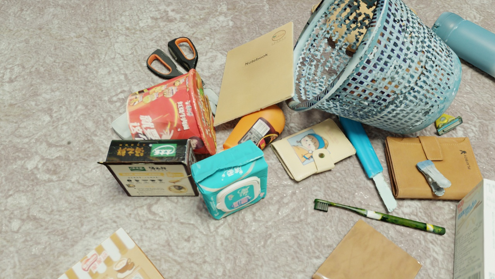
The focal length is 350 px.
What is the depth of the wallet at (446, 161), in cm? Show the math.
Edges: (387, 169), (480, 169)
True span across the line of sight ≈ 14.3 cm
Span in pixels = 480 - 387 = 93 px
Distance from the camera = focal length × true span / span in pixels = 350 × 14.3 / 93 = 53.8 cm
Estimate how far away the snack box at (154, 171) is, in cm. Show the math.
Edges: (98, 162), (195, 162)
True span across the line of sight ≈ 14.0 cm
Span in pixels = 195 - 98 = 97 px
Distance from the camera = focal length × true span / span in pixels = 350 × 14.0 / 97 = 50.5 cm
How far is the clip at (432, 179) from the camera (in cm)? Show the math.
Edges: (417, 162), (444, 192)
True span across the line of sight ≈ 5.8 cm
Span in pixels = √((444 - 417)² + (192 - 162)²) = 40 px
Distance from the camera = focal length × true span / span in pixels = 350 × 5.8 / 40 = 50.8 cm
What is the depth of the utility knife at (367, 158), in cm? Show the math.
Edges: (346, 118), (393, 209)
True span across the line of sight ≈ 16.6 cm
Span in pixels = √((393 - 346)² + (209 - 118)²) = 102 px
Distance from the camera = focal length × true span / span in pixels = 350 × 16.6 / 102 = 57.0 cm
